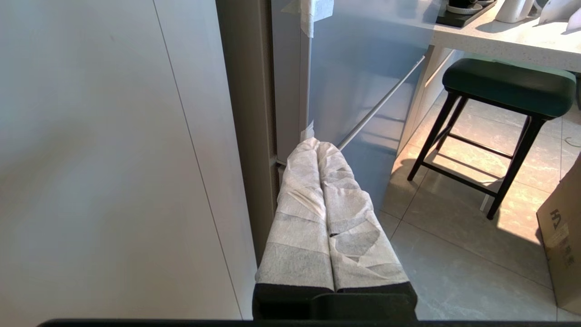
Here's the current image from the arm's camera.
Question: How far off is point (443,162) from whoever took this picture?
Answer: ~156.3 cm.

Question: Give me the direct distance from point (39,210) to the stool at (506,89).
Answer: ~125.1 cm.

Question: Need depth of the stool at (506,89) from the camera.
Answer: ~100.2 cm.

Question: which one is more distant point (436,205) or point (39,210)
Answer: Point (436,205).

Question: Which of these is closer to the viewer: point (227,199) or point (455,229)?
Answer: Point (227,199).

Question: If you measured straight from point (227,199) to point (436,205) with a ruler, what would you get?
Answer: ~123.9 cm.

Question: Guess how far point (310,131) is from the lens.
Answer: ~35.2 cm.

